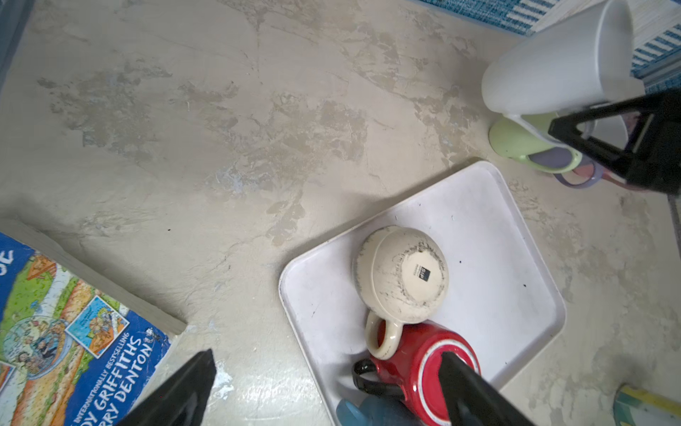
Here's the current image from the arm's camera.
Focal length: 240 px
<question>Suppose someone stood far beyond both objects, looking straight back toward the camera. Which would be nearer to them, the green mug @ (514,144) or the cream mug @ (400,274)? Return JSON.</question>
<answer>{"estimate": "the green mug"}</answer>
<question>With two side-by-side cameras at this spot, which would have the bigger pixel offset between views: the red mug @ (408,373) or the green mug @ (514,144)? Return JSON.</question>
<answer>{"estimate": "the red mug"}</answer>
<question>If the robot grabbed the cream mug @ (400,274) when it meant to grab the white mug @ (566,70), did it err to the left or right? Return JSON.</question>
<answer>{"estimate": "left"}</answer>
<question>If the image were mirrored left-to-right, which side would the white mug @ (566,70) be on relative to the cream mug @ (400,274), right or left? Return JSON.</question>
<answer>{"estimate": "left"}</answer>
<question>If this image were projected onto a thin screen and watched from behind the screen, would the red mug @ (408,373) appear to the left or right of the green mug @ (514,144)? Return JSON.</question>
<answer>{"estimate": "right"}</answer>
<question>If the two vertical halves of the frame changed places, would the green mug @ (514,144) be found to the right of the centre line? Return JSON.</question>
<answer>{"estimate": "no"}</answer>
